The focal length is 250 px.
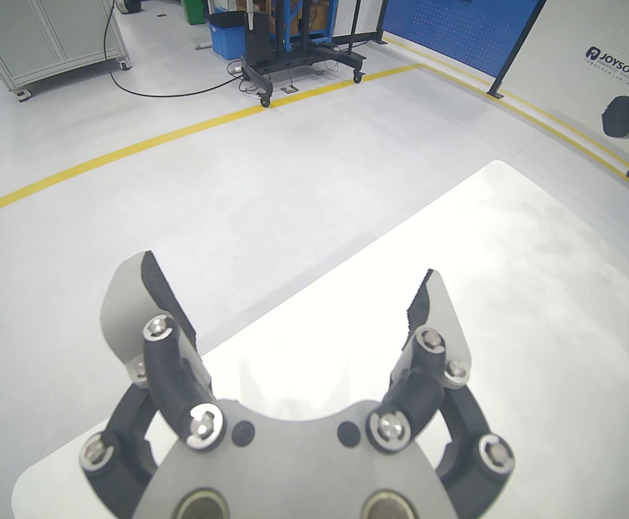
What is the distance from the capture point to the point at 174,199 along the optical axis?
1.207m

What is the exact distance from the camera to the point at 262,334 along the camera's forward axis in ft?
1.001

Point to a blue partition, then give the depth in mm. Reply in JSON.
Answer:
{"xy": [448, 28], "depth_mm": 2376}

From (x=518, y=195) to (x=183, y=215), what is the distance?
124.9cm

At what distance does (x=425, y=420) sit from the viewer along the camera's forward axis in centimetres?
6.5

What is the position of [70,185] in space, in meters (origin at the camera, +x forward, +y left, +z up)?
(1.181, 1.307, 0.399)

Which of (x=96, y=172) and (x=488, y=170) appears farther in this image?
(x=96, y=172)

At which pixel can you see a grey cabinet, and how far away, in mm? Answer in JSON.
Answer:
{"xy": [50, 28], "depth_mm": 1520}

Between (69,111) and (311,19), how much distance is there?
2219 mm

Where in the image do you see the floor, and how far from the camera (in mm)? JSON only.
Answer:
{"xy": [294, 178], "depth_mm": 1392}

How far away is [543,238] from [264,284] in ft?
2.807

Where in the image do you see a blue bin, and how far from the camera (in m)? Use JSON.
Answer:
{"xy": [228, 40], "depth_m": 2.100}

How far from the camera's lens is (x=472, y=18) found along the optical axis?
7.185 feet

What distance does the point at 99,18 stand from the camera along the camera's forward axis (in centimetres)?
168.5

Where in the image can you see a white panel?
(594,49)

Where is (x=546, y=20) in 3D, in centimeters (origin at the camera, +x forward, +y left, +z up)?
(180.5, -189.0, 192.6)

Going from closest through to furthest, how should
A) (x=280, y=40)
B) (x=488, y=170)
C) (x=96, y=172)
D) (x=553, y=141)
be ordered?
(x=488, y=170) → (x=96, y=172) → (x=280, y=40) → (x=553, y=141)

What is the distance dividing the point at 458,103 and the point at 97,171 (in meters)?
2.809

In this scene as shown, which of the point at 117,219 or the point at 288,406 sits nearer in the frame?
the point at 288,406

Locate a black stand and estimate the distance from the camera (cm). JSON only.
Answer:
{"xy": [294, 60], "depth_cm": 190.5}

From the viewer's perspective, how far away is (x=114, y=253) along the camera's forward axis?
1.003 meters

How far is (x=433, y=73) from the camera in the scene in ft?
8.345

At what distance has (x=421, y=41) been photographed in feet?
8.644
